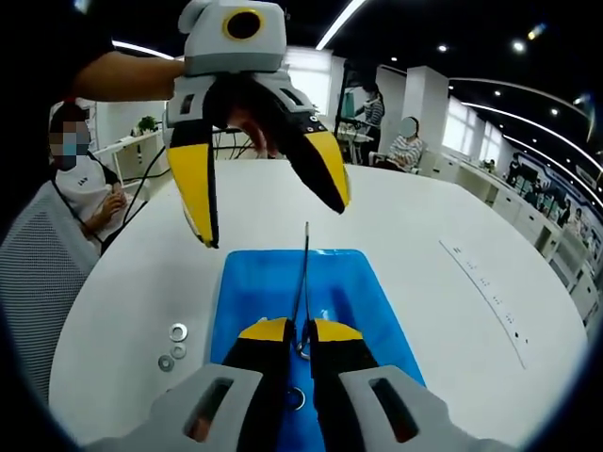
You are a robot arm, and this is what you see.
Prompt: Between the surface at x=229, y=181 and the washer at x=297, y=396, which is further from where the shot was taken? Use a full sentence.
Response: Between the surface at x=229, y=181 and the washer at x=297, y=396, the one that lies farther from the camera is the surface at x=229, y=181.

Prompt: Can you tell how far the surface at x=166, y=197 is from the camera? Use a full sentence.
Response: The image puts the surface at x=166, y=197 at a depth of 35.3 cm.

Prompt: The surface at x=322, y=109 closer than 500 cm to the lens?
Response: yes

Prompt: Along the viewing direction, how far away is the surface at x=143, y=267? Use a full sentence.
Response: The surface at x=143, y=267 lies at roughly 19.1 cm from the camera.

